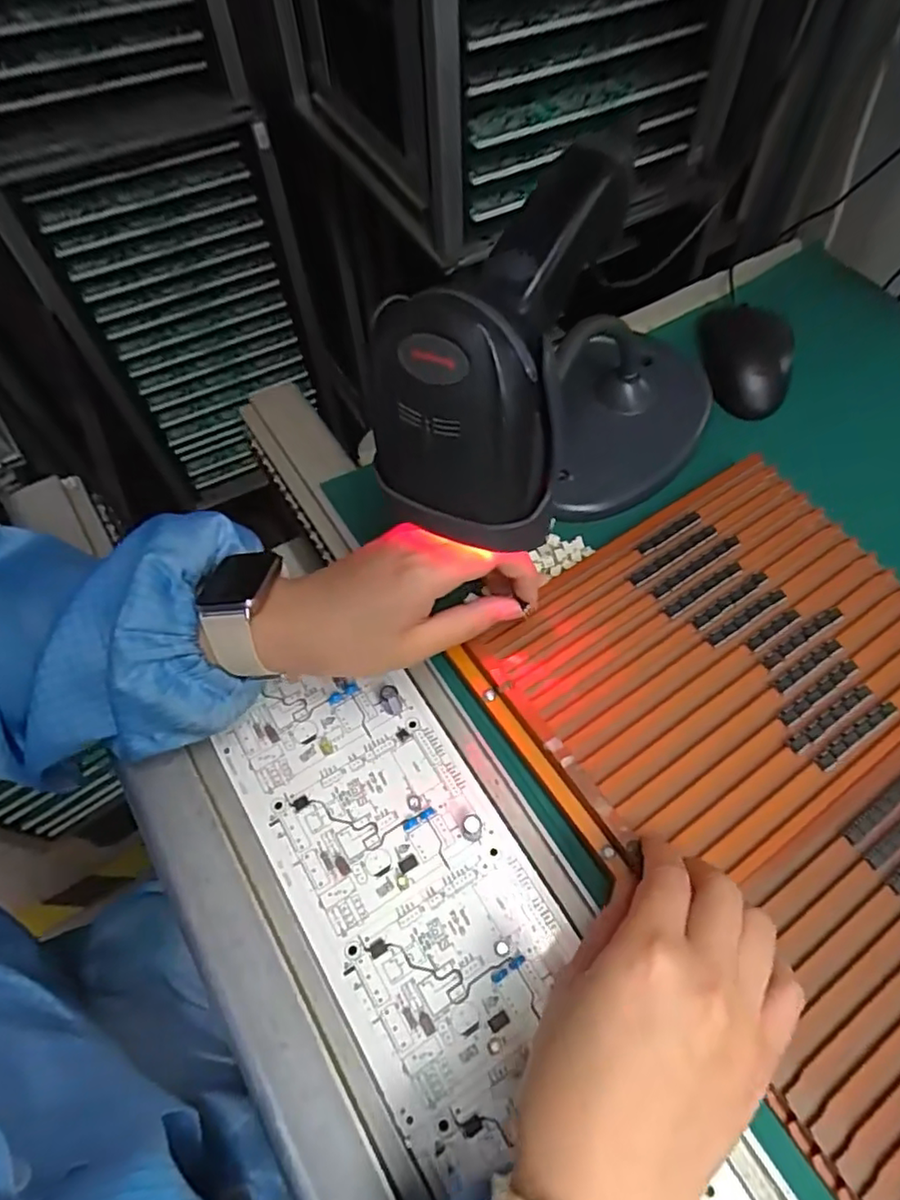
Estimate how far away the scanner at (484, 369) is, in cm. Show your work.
Edges: (592, 135), (489, 551)
Actual size: about 17.7 cm
Apparent size = sqrt((592 - 489)^2 + (551 - 135)^2) = 429 px
Focal length: about 630 px
Distance = focal length * actual size / apparent size = 630 * 17.7 / 429 = 26.0 cm
